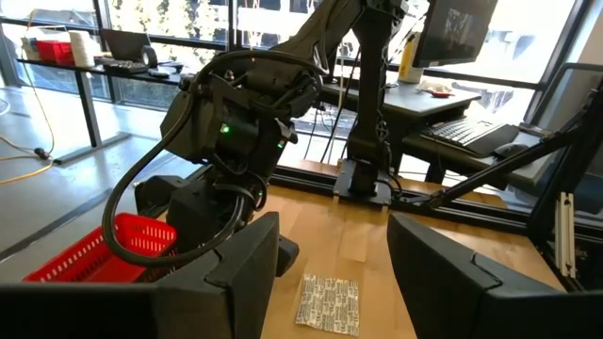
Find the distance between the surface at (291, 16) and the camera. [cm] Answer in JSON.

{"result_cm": 296}

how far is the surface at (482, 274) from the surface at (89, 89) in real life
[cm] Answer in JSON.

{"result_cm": 304}

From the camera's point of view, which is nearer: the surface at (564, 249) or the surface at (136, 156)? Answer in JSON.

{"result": "surface at (564, 249)"}

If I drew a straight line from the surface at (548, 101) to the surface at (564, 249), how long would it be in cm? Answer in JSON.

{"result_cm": 200}

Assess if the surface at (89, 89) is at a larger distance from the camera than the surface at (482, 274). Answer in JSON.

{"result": true}

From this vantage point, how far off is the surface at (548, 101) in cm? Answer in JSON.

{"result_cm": 203}

